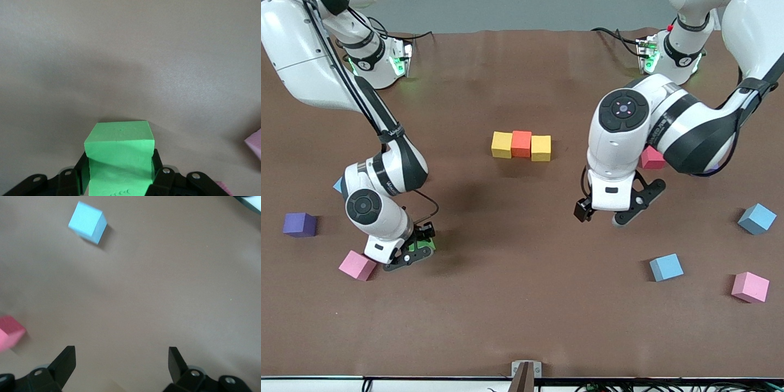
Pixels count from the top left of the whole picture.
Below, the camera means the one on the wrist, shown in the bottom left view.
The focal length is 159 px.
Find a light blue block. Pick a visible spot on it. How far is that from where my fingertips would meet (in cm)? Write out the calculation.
Where the fingertips would meet: pixel (121, 355), depth ≈ 16.4 cm
Light blue block: pixel (87, 222), depth ≈ 35.2 cm
Ahead = object depth − fingertip depth = 35.2 − 16.4 = 18.8 cm
Right of the fingertips ≈ -8.8 cm
Down from the fingertips ≈ -22.6 cm
Distance = √(ahead² + right² + down²) = √(18.8² + (-8.8)² + (-22.6)²) = 30.7 cm
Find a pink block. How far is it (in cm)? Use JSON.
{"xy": [10, 334], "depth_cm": 37.8}
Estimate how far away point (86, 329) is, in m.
0.424
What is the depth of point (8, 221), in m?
0.422
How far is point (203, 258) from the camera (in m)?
0.406
